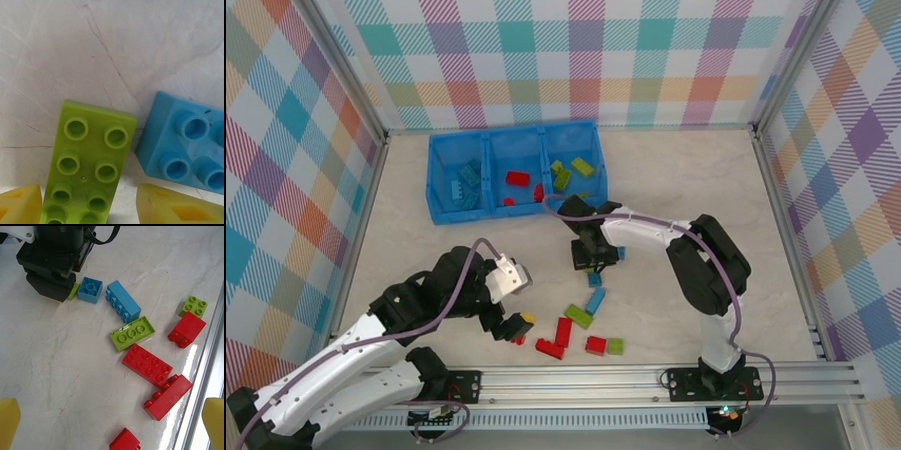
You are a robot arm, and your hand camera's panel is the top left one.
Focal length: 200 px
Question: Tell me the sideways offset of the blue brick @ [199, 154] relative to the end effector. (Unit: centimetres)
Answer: 4.2 right

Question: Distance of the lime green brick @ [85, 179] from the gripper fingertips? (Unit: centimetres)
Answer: 1.1

